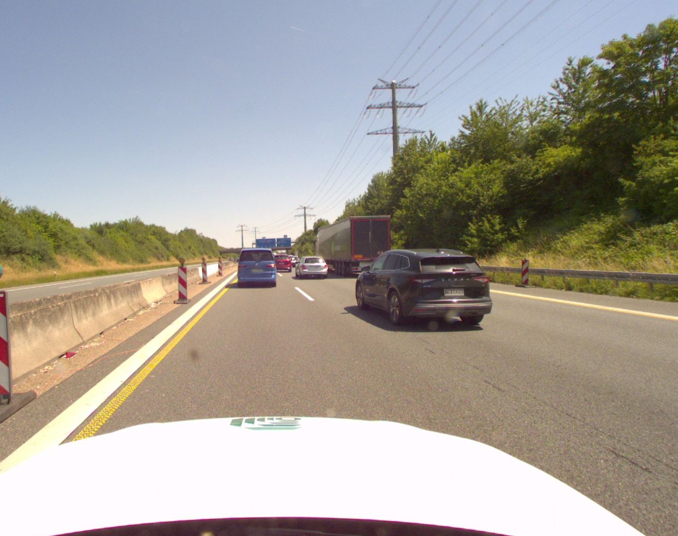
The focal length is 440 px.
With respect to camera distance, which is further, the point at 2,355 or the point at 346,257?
the point at 346,257

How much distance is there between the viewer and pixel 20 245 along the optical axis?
41535 mm

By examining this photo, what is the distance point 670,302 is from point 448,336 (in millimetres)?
9182

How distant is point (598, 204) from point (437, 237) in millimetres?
10968

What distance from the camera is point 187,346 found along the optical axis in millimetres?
7062

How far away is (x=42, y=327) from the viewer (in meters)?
5.84

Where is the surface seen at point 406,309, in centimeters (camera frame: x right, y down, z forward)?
(124, 81, 918)

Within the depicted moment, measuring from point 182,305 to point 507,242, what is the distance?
2464cm

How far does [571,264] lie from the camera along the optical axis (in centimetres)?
2201

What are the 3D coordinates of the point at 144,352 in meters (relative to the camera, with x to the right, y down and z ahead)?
(-3.08, 1.32, 6.45)

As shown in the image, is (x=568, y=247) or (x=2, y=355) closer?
(x=2, y=355)

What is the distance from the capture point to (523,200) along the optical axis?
33274 mm

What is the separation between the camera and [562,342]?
793 cm

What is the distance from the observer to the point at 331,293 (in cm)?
1715

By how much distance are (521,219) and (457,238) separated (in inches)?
194

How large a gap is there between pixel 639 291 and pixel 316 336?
1298 cm

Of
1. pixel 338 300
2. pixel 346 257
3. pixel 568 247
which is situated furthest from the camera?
pixel 346 257

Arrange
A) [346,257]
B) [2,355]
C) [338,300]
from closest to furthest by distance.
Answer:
[2,355] < [338,300] < [346,257]

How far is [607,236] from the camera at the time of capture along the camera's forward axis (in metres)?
23.0

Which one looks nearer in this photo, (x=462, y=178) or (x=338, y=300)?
(x=338, y=300)

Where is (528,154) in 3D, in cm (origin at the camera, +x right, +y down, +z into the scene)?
(1381, -848, 3592)

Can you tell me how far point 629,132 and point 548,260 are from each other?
843 cm

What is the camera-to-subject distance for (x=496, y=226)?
32.0 meters
